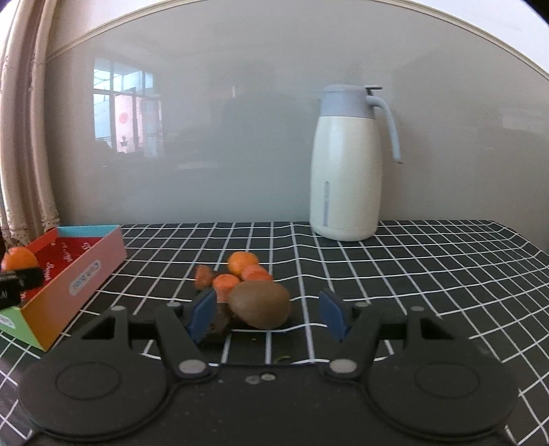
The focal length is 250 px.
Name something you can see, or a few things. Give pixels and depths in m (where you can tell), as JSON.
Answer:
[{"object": "box", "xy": [86, 271], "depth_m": 0.261}, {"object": "small mandarin", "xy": [243, 261], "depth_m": 0.304}, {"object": "cream thermos jug", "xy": [347, 165], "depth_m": 0.373}, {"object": "black checked tablecloth", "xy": [412, 274], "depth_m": 0.310}, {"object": "dark fruit", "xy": [218, 323]}, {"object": "brown kiwi", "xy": [260, 303], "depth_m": 0.219}]

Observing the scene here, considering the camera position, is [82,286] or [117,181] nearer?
[82,286]

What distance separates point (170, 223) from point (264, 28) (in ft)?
1.55

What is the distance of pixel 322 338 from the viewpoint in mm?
217

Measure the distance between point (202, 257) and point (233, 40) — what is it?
0.43 meters

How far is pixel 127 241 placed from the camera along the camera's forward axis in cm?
43.6

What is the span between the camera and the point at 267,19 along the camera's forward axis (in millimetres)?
389

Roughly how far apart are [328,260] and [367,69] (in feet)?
1.30

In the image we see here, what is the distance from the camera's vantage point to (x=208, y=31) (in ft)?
1.32

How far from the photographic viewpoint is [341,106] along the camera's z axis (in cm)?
35.1

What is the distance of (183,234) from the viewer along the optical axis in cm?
46.7

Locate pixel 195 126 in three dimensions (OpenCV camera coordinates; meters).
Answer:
(-0.152, -0.220, 0.477)

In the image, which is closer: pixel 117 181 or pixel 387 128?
pixel 387 128

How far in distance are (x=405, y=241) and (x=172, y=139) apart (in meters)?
0.50

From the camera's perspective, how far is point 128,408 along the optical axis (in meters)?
0.04

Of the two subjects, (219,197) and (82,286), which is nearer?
(82,286)

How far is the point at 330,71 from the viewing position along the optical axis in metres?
0.43

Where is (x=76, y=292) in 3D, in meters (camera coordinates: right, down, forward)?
(-0.232, 0.070, 0.237)
